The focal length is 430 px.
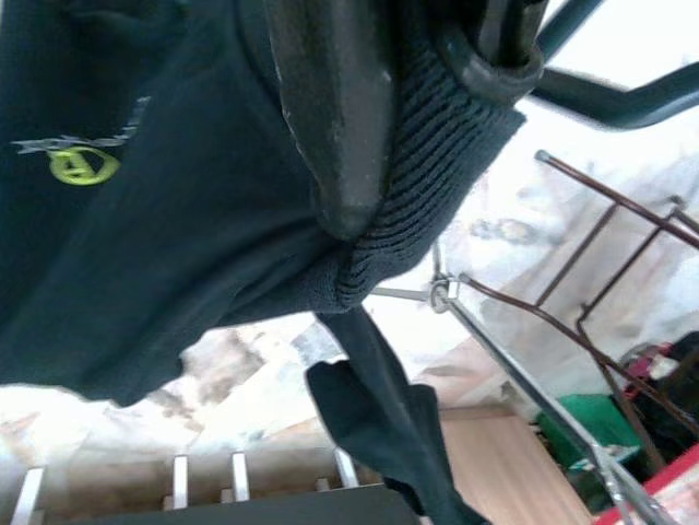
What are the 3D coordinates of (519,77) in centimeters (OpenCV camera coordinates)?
(2.4, -2.7, 6.2)

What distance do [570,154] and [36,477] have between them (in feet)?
5.612

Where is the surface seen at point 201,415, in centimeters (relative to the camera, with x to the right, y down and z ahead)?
(-44.3, 43.4, 129.9)

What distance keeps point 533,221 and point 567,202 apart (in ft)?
0.379

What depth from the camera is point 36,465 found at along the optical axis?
1.218 meters

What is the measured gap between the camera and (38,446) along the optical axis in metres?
1.181

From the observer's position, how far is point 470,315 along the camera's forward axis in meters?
0.903

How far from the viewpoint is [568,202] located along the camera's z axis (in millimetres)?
1269

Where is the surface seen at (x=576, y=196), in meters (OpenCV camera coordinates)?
(0.656, -0.212, 1.265)

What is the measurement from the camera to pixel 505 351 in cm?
84.4

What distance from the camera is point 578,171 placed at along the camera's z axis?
3.645ft

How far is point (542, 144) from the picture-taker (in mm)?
1124

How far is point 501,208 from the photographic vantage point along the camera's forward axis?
1.188 m

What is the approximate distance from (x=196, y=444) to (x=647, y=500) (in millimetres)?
1204

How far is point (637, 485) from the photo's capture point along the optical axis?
0.653 meters
